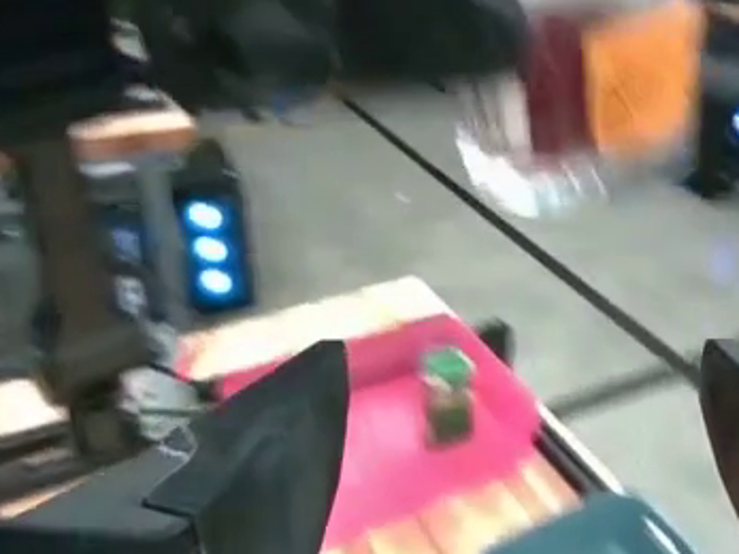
Work out how far the spot at pixel (371, 201) is from the camera's viewpoint. Answer in meters.

3.35 m, roughly.

Relative to the spot at pixel (676, 390), how far back does the spot at pixel (539, 243) sit (meters)?

The spot at pixel (539, 243) is farther by 0.90 m.

Could you estimate how far the spot at pixel (614, 365) is from the camera (meters)?

2.13 m, roughly.

dist the spot at pixel (556, 363) to the spot at pixel (654, 361) (meters)?

That's roughly 0.32 m.

